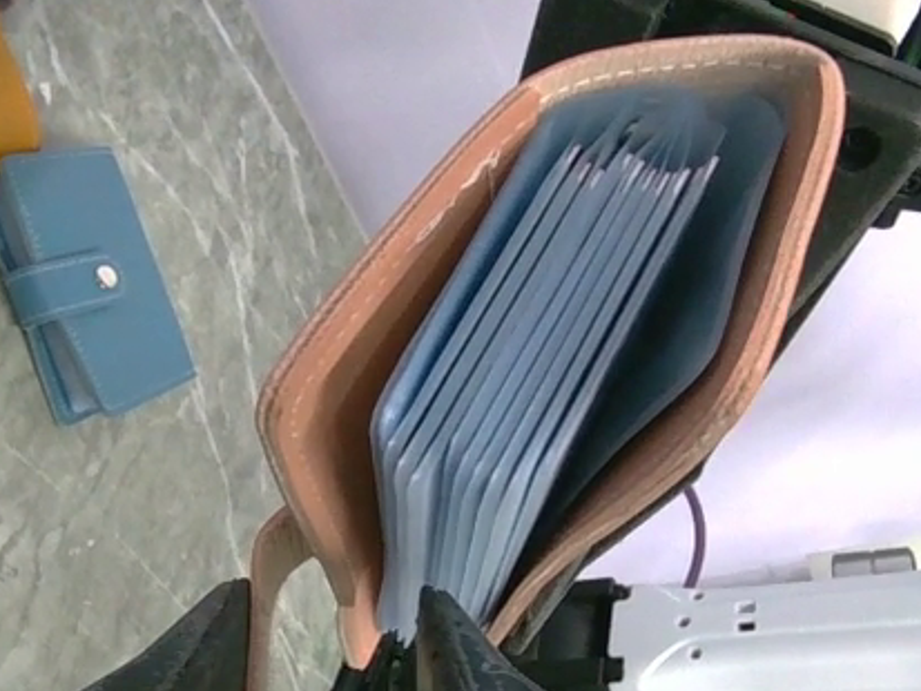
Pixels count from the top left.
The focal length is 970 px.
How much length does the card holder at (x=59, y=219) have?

0.104 meters.

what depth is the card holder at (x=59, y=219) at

Depth: 0.372 meters.

